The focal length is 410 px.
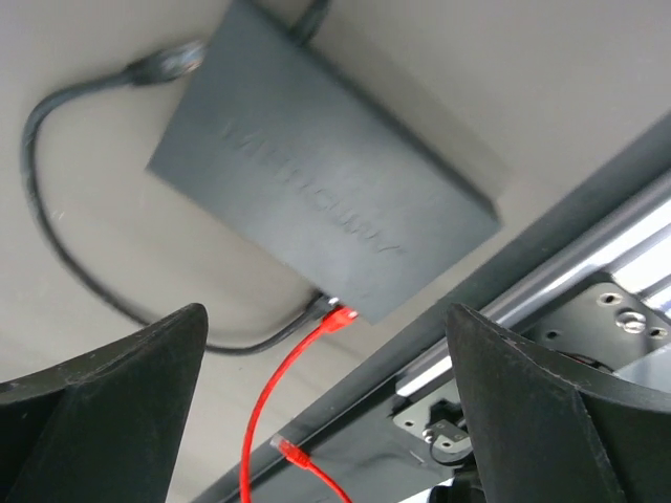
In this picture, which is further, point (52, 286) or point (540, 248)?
point (52, 286)

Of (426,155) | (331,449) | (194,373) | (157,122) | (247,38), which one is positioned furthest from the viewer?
(331,449)

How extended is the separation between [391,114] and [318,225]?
0.067 meters

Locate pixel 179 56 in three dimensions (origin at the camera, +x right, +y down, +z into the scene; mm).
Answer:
(-77, -98, 201)

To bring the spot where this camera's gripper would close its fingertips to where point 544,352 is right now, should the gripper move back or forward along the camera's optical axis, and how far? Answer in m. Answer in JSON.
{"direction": "back", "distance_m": 0.051}

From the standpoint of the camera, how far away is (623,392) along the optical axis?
7.3 cm

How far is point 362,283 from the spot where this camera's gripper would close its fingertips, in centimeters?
9.1

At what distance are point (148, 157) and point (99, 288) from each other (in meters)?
0.131

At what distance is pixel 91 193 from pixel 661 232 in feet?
1.096

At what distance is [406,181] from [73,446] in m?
0.164

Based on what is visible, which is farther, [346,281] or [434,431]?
[434,431]

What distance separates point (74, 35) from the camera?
0.203 m

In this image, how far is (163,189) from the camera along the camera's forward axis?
0.250m

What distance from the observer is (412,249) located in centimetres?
21.9

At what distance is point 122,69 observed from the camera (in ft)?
0.689

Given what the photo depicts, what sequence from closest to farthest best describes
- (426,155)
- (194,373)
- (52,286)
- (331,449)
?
(194,373), (426,155), (52,286), (331,449)

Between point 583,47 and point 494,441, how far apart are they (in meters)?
0.166

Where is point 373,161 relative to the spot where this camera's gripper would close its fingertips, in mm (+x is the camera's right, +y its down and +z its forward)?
(22, -64, 45)

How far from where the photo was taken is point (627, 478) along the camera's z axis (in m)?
0.061

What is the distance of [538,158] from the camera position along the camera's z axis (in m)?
0.204

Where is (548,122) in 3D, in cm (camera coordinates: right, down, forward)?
(10.2, -6.3, 19.4)

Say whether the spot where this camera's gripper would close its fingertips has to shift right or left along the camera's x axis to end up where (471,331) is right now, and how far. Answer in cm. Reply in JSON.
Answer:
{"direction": "right", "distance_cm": 4.5}

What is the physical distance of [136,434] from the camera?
95 mm

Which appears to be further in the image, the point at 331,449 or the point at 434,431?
the point at 331,449

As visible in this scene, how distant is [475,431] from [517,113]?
0.483ft

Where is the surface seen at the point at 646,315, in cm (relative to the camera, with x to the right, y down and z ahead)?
(18.6, 3.6, 24.2)

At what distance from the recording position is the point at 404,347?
1.054 feet
